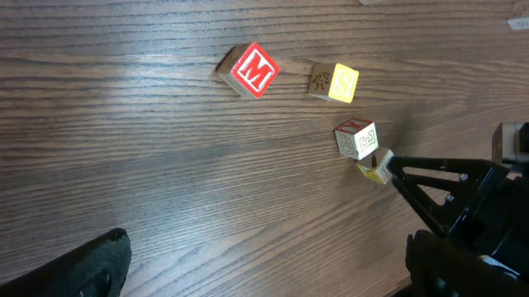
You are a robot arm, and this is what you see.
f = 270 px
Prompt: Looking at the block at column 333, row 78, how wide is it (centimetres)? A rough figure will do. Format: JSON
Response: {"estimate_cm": 4}

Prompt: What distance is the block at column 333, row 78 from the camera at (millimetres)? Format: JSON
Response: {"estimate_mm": 232}

